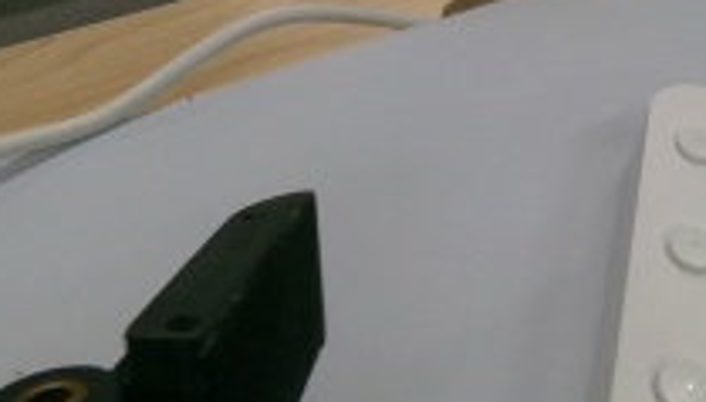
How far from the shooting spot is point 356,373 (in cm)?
19.8

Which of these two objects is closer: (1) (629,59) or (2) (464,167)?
(2) (464,167)

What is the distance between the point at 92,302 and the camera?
0.221 meters

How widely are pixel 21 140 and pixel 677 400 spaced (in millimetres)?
211

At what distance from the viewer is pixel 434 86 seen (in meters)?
0.277

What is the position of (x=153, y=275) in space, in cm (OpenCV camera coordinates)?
(-5.7, 2.2, 22.6)

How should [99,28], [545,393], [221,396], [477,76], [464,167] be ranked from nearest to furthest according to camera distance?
[221,396]
[545,393]
[464,167]
[477,76]
[99,28]

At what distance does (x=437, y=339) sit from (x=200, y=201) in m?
0.091

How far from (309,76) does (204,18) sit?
0.299 feet

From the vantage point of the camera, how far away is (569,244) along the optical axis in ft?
0.729

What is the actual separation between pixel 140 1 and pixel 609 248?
54.62 inches

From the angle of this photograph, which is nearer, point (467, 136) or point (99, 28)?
point (467, 136)

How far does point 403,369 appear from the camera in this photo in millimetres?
198

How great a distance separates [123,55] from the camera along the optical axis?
0.335 m

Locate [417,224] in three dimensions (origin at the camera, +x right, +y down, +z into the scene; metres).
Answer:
(0.021, 0.007, 0.232)

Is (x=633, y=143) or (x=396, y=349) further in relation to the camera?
(x=633, y=143)

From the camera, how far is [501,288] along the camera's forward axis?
21.3 cm

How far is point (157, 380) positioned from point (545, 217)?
178mm

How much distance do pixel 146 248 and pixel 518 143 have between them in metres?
0.125

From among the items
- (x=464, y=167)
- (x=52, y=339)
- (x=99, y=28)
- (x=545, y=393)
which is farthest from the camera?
(x=99, y=28)

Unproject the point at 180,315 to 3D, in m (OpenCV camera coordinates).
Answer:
(-0.016, 0.011, 0.074)

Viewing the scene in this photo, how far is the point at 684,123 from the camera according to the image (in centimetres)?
21.2

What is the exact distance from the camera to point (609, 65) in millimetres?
281
